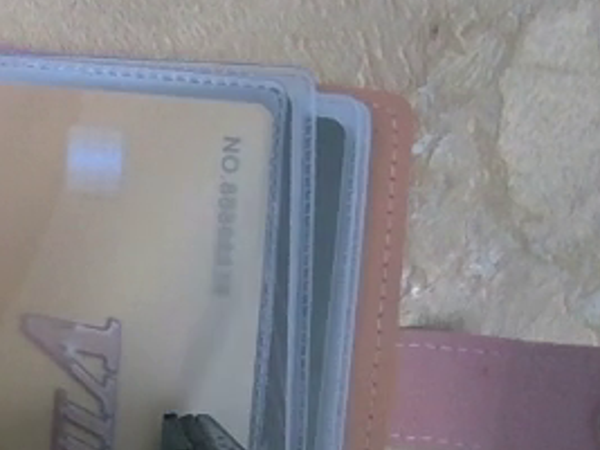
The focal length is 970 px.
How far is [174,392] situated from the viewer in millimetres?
146

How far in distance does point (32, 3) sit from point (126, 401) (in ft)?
0.23

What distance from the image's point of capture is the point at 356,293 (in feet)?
0.58

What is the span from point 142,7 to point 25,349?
6.4 cm

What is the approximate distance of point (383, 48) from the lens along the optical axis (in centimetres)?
18.0

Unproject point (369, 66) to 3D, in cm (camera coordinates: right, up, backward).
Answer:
(1.1, 2.8, -18.0)

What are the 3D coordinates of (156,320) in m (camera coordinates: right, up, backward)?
(-0.022, -0.014, -0.145)

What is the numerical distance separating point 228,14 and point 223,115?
0.101 feet

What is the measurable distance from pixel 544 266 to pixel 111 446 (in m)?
0.09

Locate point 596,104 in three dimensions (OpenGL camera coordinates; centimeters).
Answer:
(5.2, 2.2, -19.4)

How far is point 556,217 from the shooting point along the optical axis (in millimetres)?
191

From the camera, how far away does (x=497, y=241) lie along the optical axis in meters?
0.19

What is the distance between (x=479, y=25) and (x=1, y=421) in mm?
110

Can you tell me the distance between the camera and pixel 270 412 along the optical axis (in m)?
0.15

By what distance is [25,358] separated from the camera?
13.9 centimetres

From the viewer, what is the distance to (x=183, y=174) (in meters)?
0.15

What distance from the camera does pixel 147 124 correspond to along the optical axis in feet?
0.48
